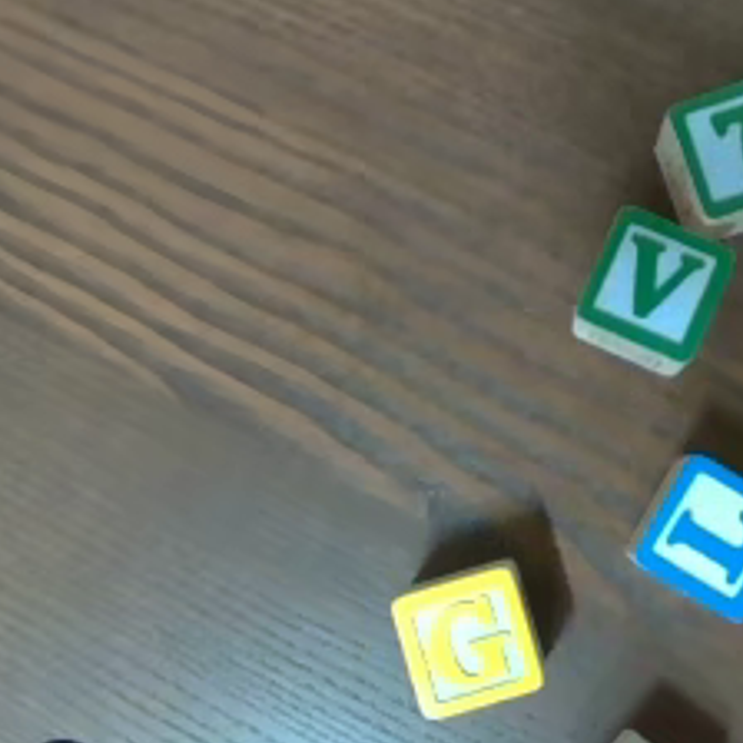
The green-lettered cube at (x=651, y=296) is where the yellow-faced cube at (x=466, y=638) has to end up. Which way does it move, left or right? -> Right.
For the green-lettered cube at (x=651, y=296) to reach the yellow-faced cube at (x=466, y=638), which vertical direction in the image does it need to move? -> Down.
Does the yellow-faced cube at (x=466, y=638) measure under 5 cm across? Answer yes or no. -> Yes.
